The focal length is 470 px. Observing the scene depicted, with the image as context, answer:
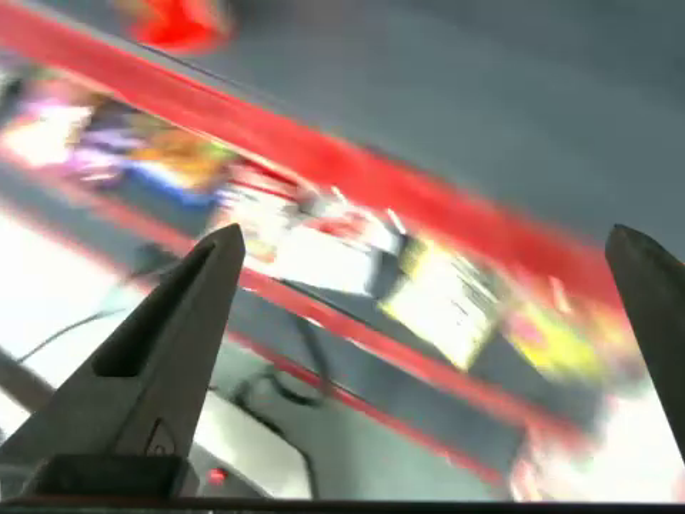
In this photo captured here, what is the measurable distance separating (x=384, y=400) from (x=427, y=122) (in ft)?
2.724

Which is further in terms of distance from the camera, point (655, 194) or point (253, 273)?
point (253, 273)

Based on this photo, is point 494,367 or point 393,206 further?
point 494,367

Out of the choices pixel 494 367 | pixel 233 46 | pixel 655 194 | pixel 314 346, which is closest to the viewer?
pixel 655 194

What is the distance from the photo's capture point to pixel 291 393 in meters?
1.125

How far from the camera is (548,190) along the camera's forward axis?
0.924 feet

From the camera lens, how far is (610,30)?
35.3cm

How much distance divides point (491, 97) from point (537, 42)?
76 mm

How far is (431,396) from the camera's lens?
1024 millimetres

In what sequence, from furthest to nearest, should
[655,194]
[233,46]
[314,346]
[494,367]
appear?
[314,346], [494,367], [233,46], [655,194]

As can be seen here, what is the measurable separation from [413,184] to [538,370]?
0.465 m

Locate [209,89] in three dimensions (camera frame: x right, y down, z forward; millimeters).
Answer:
(-93, -117, 335)

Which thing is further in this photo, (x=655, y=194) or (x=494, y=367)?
(x=494, y=367)

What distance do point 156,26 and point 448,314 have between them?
0.495 metres

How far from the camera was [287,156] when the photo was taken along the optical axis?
1.090 ft

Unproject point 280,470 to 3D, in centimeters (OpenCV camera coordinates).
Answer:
(-11.4, 39.6, 87.3)

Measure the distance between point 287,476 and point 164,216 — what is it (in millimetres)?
512

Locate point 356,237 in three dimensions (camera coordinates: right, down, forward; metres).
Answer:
(0.021, -0.028, 0.712)

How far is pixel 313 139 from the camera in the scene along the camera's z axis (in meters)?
0.316

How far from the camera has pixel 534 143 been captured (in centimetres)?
30.0

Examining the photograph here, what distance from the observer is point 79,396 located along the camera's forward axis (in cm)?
7.5

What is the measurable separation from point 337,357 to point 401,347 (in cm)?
42.5

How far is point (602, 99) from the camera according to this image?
0.318 m
